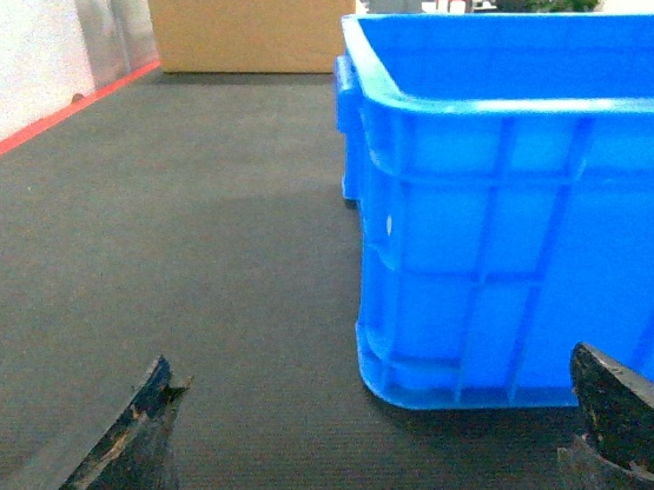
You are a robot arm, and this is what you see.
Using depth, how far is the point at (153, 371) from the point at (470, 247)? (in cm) 15.1cm
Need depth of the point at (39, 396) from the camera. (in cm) 27.8cm
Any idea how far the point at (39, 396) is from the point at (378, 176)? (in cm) 23.6cm
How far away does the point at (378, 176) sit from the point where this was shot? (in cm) 21.3cm
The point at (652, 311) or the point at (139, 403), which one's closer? the point at (139, 403)
